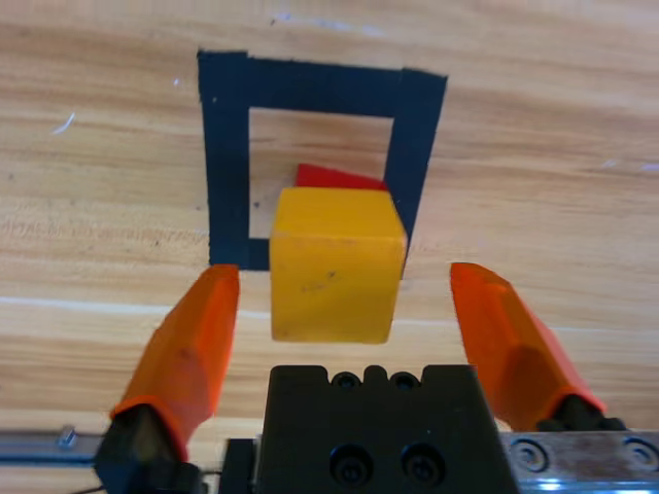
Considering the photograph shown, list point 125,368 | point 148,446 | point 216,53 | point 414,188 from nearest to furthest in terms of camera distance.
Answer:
point 148,446 → point 216,53 → point 414,188 → point 125,368

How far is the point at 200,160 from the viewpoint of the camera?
0.18m

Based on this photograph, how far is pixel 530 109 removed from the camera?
174mm

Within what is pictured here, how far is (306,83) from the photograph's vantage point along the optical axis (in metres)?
0.17

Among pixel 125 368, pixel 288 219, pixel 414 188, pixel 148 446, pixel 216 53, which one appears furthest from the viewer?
pixel 125 368

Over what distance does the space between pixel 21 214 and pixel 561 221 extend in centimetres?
26.6

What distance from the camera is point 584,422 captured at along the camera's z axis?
8.5cm

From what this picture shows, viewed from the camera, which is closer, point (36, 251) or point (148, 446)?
point (148, 446)

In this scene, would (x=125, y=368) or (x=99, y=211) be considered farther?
(x=125, y=368)

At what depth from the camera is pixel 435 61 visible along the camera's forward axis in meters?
0.16

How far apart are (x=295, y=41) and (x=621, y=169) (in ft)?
0.53

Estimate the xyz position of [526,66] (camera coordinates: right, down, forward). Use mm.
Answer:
(82, -78, 165)

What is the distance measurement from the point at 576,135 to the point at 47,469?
39.7 cm

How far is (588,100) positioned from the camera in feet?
0.57

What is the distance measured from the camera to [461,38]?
0.523ft

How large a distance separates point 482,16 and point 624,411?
0.28 meters

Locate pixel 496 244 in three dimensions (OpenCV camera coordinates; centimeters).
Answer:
(8.7, -0.6, 20.8)

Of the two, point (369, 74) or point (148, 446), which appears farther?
point (369, 74)

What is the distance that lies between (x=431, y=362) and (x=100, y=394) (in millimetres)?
212

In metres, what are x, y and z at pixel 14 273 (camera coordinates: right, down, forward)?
(-0.163, 0.009, 0.207)

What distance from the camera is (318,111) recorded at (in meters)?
0.17

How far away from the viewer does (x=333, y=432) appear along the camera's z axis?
0.07 meters

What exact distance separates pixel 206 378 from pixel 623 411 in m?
0.31
